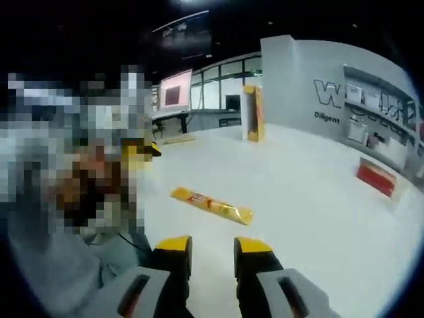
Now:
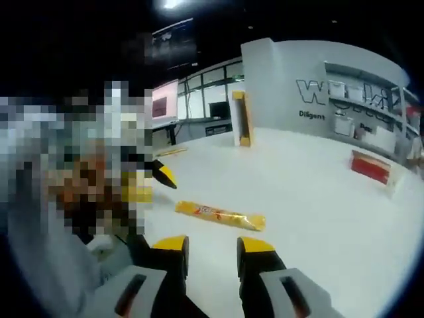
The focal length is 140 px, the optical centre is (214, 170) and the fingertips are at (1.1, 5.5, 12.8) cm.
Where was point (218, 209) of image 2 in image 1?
[210, 198]
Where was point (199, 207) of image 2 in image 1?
[193, 194]
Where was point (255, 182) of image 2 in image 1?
[254, 177]
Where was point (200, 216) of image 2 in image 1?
[191, 203]
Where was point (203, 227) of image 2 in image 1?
[194, 215]
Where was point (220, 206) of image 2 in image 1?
[213, 197]
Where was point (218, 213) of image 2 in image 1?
[209, 202]
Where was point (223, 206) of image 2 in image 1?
[216, 196]
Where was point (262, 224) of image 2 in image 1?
[248, 218]
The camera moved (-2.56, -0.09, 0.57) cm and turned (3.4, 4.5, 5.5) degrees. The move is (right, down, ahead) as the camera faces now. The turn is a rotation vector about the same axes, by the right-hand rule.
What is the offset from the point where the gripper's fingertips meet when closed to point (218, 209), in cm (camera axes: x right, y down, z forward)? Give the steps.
In image 1: (210, 198)
Lens distortion: small
With the camera's turn undone = (210, 198) rotated by (-3.4, -4.5, -5.5) degrees = (202, 208)
Parallax in x = 202 - 218 = -16 px
Pixels from centre = 202 - 214 = -12 px
Depth = (focal length * move right - pixels from centre * move ahead) / parallax = (140 * (-2.56) - (-12) * 0.57) / (-16) = (-358.4 - (-6.84)) / (-16) = -351.56 / (-16) = 22.0 cm
Right of the camera ≈ 0.7 cm
Down from the camera ≈ 6.3 cm
Offset = (right, down, depth) - fingertips = (0.7, 6.3, 22.0) - (1.1, 5.5, 12.8) = (-0.4, 0.8, 9.2) cm
Between the fingers? no
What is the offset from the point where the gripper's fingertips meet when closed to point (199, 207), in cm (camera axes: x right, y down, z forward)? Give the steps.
In image 1: (193, 194)
Lens distortion: small
With the camera's turn undone = (193, 194) rotated by (-3.4, -4.5, -5.5) degrees = (184, 206)
Parallax in x = 184 - 199 = -15 px
Pixels from centre = 184 - 214 = -30 px
Depth = (focal length * move right - pixels from centre * move ahead) / parallax = (140 * (-2.56) - (-30) * 0.57) / (-15) = (-358.4 - (-17.1)) / (-15) = -341.3 / (-15) = 22.8 cm
Right of the camera = (x - centre x) * depth / focal length = (199 - 214) * 22.8 / 140 = -2.4 cm
Down from the camera = (y - centre y) * depth / focal length = (207 - 170) * 22.8 / 140 = 6.0 cm
Offset = (right, down, depth) - fingertips = (-2.4, 6.0, 22.8) - (1.1, 5.5, 12.8) = (-3.5, 0.5, 10.0) cm
Between the fingers? no
